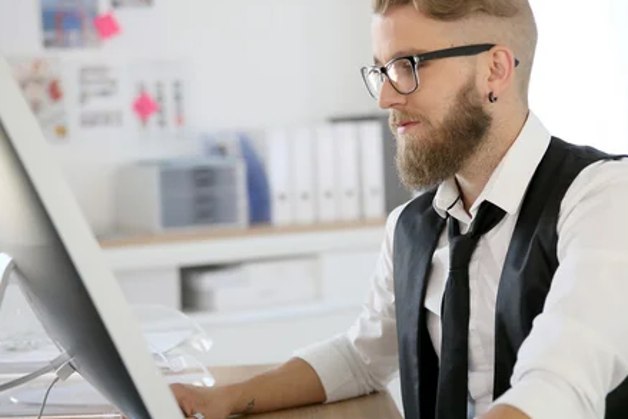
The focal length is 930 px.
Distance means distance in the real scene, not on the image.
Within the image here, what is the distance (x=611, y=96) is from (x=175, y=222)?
1.49m

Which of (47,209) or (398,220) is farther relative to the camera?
(398,220)

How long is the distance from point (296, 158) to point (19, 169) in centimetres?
262

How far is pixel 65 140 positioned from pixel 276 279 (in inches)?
36.6

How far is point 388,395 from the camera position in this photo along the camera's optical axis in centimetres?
147

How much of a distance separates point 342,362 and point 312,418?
0.14 m

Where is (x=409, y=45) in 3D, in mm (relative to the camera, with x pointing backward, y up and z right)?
(-1398, 248, 145)

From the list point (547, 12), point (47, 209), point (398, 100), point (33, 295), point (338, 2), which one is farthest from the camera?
point (338, 2)

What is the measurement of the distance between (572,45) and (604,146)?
13.8 inches

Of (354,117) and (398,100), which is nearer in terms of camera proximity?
(398,100)

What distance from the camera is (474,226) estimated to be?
53.7 inches

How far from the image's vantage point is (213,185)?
3.22 meters

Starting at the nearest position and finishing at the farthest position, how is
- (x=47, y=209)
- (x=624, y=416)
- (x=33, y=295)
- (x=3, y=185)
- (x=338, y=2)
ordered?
1. (x=47, y=209)
2. (x=3, y=185)
3. (x=33, y=295)
4. (x=624, y=416)
5. (x=338, y=2)

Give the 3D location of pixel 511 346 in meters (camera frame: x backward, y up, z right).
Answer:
(-1.25, -0.19, 0.27)

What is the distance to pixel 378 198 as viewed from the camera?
3368mm

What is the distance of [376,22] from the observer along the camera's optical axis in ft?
4.74

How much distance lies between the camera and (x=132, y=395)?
74 cm

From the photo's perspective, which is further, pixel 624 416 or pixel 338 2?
pixel 338 2

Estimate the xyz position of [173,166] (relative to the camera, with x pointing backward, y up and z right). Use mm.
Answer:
(-3160, 145, -472)

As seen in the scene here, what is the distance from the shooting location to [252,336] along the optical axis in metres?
3.11

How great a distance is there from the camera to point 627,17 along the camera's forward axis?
9.39ft

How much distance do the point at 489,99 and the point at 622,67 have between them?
1629mm

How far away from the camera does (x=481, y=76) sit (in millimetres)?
1423
